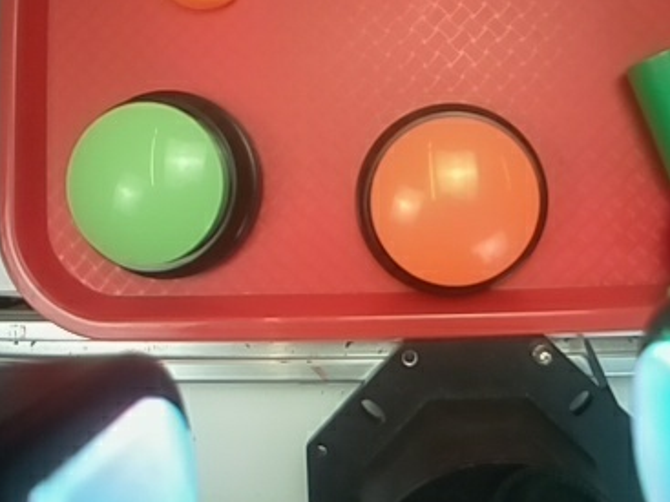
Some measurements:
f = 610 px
1. To push the green button seen at x=157, y=185 away from the orange-domed button seen at x=453, y=196, which side of the green button seen at x=157, y=185 does my hand go on, right or left, from the camera's view? Return JSON.
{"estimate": "right"}
2. If the green button seen at x=157, y=185 should be pushed toward the orange-domed button seen at x=453, y=196, do the fingers go on its left or right side in the camera image? Return JSON.
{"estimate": "left"}
